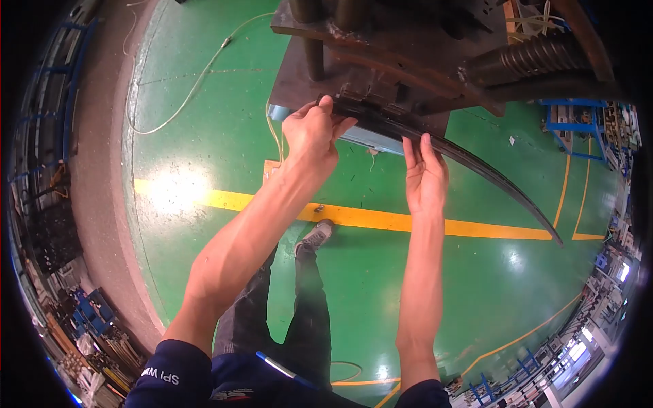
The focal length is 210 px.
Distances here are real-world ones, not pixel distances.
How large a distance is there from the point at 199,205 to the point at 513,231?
217.5 cm

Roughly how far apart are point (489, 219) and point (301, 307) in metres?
1.45

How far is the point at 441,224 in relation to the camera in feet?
0.95

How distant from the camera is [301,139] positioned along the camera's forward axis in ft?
0.73

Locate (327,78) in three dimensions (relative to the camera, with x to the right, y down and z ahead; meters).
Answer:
(-0.003, -0.209, 0.321)

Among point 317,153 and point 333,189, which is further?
point 333,189

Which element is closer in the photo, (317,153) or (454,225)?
(317,153)

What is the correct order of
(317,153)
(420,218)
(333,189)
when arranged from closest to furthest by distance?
(317,153) → (420,218) → (333,189)

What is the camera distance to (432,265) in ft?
0.95

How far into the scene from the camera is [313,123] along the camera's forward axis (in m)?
0.23

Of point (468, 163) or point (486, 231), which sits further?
point (486, 231)

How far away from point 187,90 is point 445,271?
2017 mm

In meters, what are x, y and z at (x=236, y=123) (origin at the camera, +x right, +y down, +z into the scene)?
(-0.471, -0.385, 0.949)

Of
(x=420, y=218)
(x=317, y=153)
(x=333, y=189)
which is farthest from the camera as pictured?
(x=333, y=189)

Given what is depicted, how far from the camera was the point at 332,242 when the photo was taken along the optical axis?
115.1cm

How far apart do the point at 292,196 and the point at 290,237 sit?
0.94m

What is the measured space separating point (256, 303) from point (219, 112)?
939 mm

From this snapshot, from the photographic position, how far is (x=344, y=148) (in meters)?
1.00

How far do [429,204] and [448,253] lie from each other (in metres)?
1.18

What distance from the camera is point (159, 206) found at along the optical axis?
101.6 cm

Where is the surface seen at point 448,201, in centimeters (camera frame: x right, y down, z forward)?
(71.0, 1.5, 109.4)

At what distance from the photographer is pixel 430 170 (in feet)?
0.94

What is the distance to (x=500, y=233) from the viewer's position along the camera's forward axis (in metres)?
1.10
